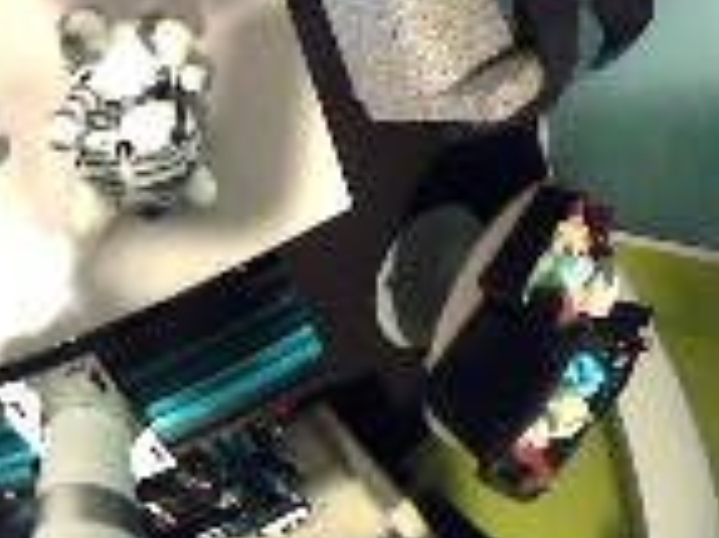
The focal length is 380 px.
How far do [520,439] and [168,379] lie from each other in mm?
774

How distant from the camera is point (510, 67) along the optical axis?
31.21 inches

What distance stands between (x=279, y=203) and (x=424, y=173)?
3.891 ft

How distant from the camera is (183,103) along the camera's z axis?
246 mm

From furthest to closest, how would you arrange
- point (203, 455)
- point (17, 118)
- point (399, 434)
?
point (399, 434)
point (203, 455)
point (17, 118)

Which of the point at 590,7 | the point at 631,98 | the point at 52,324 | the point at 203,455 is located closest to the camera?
the point at 52,324

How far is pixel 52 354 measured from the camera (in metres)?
0.34

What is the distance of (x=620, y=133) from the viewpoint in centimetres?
152.4

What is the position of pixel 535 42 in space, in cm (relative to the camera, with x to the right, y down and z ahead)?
(46.5, -52.0, 78.9)

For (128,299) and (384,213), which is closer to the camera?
(128,299)

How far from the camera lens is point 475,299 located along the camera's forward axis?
1.06m

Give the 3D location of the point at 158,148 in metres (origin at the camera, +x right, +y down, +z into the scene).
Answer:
(-0.138, -0.075, 0.226)

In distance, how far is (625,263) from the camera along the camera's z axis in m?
1.76

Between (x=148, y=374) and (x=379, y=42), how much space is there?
87.0 centimetres

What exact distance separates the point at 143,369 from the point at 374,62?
89.5cm

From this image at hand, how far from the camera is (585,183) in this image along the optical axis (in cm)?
181.4

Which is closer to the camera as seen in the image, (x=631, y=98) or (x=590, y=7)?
(x=590, y=7)

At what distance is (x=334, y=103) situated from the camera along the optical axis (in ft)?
3.79

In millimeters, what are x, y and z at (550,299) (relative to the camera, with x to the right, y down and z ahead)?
(469, 98, 929)

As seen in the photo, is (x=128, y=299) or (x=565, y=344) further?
(x=565, y=344)

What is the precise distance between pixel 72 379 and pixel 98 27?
353mm

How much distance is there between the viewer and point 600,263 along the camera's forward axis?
0.98 meters

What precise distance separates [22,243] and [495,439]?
0.87 m
